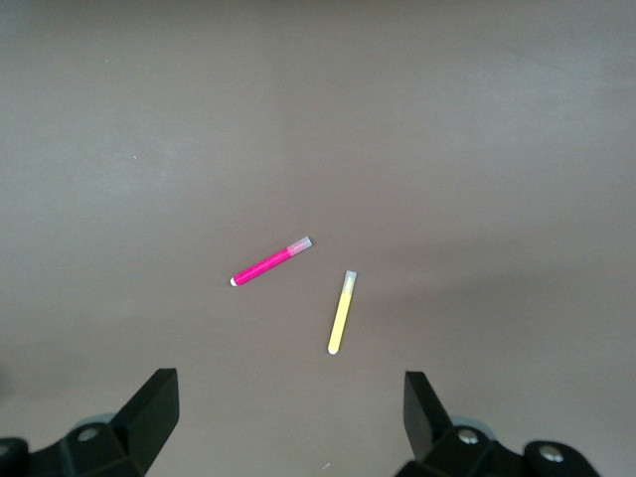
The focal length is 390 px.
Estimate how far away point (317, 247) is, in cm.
57.9
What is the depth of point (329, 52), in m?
0.542
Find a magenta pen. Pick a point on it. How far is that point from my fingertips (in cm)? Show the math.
Where the fingertips would meet: at (295, 380), depth: about 16.4 cm
Magenta pen: at (303, 243), depth: about 57.6 cm
Ahead = object depth - fingertip depth = 57.6 - 16.4 = 41.2 cm
Right of the fingertips: about -1.4 cm
Down from the fingertips: about -5.4 cm
Straight-line distance = sqrt(ahead^2 + right^2 + down^2) = sqrt(41.2^2 + (-1.4)^2 + (-5.4)^2) = 41.6 cm
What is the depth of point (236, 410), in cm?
60.6
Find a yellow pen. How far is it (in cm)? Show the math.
Position in the image: (350, 278)
Edges: (331, 354), (352, 271)
Size in pixels = sqrt((352 - 331)^2 + (354 - 271)^2) = 86 px
True size: about 13.4 cm
Depth = focal length * true size / size in pixels = 390 * 13.4 / 86 = 60.8 cm
